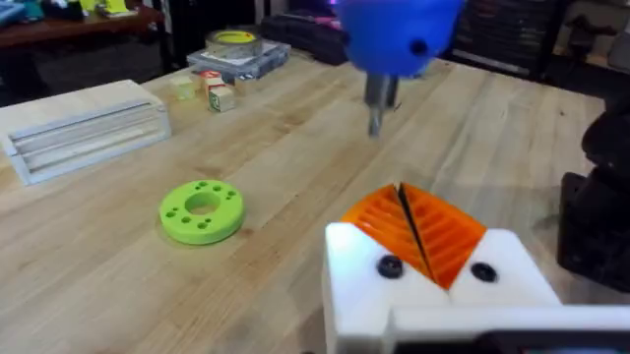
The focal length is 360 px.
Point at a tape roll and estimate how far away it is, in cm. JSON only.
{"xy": [230, 44], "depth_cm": 69.0}
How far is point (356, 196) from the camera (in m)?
0.452
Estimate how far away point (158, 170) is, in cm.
46.2
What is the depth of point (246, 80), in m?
0.644
